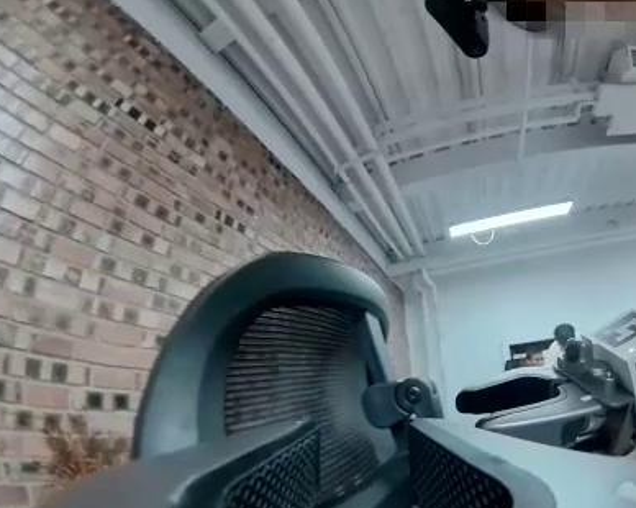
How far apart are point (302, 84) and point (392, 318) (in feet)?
8.041

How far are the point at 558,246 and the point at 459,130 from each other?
190.0cm

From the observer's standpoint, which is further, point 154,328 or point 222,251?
point 222,251

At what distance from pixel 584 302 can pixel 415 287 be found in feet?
7.408

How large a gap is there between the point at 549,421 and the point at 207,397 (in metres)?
0.205

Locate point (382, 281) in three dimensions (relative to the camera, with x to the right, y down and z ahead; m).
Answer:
(0.739, 0.302, 2.764)

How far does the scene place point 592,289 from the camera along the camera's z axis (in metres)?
1.898

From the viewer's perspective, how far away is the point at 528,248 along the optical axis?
222.1 cm

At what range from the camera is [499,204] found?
2.400 meters

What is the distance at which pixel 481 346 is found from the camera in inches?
97.63

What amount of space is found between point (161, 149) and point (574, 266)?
401.3 centimetres

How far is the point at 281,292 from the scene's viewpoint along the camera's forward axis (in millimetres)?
147

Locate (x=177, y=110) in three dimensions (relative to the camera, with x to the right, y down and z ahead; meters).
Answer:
(-0.593, -0.606, 0.961)

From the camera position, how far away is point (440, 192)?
2440 millimetres

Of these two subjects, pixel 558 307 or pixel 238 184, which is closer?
pixel 238 184

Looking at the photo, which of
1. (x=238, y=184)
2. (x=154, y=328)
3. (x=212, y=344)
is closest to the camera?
(x=212, y=344)

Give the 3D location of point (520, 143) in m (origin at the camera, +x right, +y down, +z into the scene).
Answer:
(1.404, -0.887, 1.402)

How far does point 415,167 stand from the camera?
207.1 cm

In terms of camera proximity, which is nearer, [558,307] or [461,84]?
[461,84]

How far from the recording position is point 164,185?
2.809 feet

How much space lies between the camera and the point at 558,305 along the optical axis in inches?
83.06

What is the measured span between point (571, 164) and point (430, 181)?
1.542 m

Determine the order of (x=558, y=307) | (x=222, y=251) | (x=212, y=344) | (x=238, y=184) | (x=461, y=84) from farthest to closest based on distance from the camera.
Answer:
(x=558, y=307), (x=461, y=84), (x=238, y=184), (x=222, y=251), (x=212, y=344)
